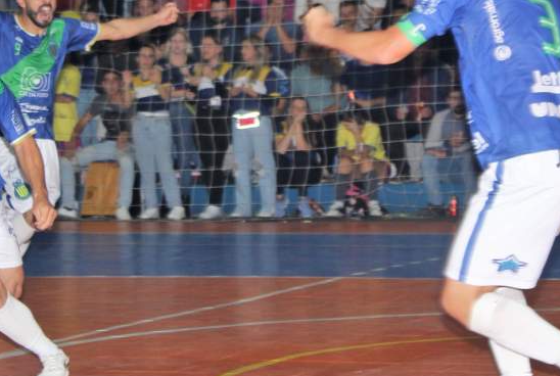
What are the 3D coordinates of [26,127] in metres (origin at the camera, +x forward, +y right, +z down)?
(7.10, -1.34, -0.32)

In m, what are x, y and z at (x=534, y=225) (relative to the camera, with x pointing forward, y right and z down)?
(5.01, 0.95, 0.14)

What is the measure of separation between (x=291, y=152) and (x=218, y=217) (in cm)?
113

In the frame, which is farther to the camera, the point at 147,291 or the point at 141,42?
the point at 141,42

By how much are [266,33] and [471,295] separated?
439 inches

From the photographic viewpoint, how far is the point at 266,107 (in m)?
15.7

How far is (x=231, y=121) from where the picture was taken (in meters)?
15.6

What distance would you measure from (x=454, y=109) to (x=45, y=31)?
6427 millimetres

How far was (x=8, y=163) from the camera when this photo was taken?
9.69 metres

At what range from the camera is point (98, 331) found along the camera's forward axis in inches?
327

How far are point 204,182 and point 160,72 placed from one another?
1423 millimetres

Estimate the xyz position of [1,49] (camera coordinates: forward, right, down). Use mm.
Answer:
(9758, -2017, -1003)

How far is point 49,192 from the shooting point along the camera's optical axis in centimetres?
968

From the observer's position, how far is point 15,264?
742 cm

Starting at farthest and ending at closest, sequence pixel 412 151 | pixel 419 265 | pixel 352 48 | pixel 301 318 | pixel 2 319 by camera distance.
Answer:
pixel 412 151
pixel 419 265
pixel 301 318
pixel 2 319
pixel 352 48

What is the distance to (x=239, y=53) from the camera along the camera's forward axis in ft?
53.0

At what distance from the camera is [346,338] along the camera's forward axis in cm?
780

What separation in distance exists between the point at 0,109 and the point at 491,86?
9.91 feet

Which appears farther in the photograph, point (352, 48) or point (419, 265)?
point (419, 265)

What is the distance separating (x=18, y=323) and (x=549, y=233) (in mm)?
2859

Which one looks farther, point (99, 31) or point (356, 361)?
point (99, 31)

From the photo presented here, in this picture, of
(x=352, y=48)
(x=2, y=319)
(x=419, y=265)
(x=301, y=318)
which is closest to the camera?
(x=352, y=48)

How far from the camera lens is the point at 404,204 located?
15.3 m
